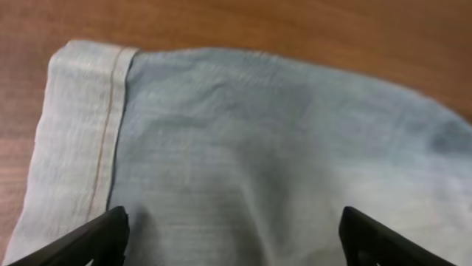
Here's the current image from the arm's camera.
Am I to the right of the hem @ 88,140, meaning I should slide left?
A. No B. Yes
B
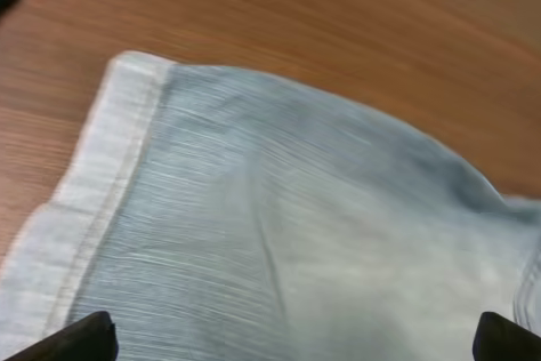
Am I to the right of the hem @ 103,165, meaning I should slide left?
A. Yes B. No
A
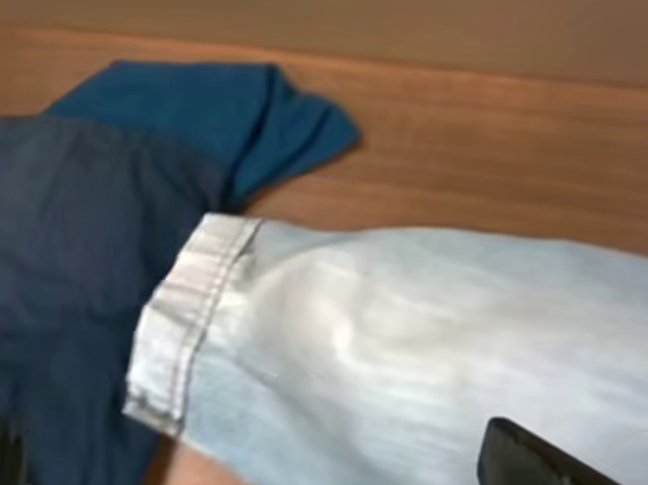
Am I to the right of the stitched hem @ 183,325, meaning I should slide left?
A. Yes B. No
A
